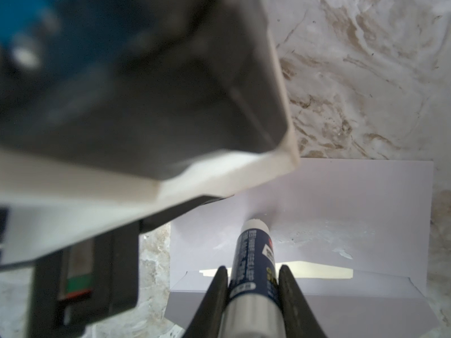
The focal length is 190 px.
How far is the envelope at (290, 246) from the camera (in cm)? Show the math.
Actual size ~ 22.0 cm
Endpoints: (171, 244), (427, 250)
Size in the image = sqrt((427 - 171)**2 + (250 - 244)**2) = 256 px
Depth = focal length * actual size / size in the image = 190 * 22.0 / 256 = 16.3 cm
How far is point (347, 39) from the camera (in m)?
0.16
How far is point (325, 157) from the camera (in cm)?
16.0
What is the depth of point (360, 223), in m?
0.16
